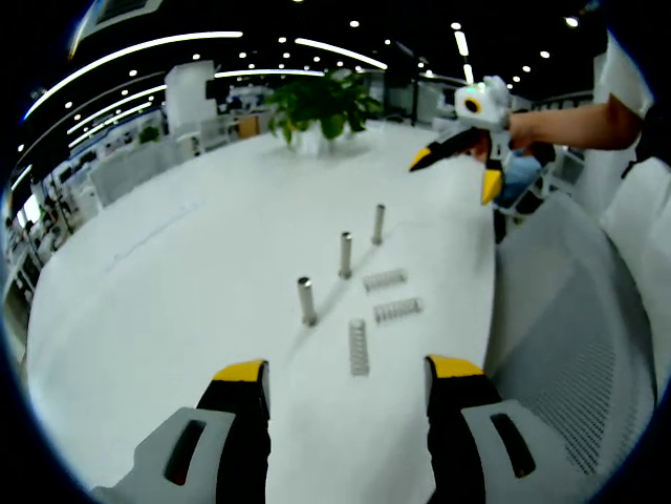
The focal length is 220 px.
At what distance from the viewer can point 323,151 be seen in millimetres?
687

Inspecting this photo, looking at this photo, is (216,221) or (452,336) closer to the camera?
(452,336)

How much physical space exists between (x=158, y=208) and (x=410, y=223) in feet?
1.952

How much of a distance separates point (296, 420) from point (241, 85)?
6445 millimetres

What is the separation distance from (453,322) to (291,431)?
18.9cm

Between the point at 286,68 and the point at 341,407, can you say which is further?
the point at 286,68

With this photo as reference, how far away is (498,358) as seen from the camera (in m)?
0.184

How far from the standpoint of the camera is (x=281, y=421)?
137 millimetres

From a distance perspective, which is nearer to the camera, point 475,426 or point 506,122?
point 475,426

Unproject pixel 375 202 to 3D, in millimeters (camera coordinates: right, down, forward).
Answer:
(61, -104, 413)

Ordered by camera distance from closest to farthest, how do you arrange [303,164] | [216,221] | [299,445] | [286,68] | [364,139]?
[299,445] < [216,221] < [303,164] < [364,139] < [286,68]

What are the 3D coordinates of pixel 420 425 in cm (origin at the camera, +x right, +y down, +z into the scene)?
(6.2, 13.6, 13.4)

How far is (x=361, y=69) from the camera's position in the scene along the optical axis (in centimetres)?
401.7

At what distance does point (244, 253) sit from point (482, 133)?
15.67 inches

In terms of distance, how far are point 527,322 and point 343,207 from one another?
1.124ft

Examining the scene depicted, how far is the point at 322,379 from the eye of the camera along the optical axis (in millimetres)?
169

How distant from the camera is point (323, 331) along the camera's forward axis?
0.207 meters

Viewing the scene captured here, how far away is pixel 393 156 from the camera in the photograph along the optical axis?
683 mm

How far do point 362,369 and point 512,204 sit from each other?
108.8 cm

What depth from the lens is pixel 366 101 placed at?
58.6cm

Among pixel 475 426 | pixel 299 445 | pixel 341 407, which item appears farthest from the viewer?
pixel 341 407

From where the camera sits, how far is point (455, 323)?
8.29 inches

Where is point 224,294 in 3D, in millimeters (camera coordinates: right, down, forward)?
(-140, 45, 235)
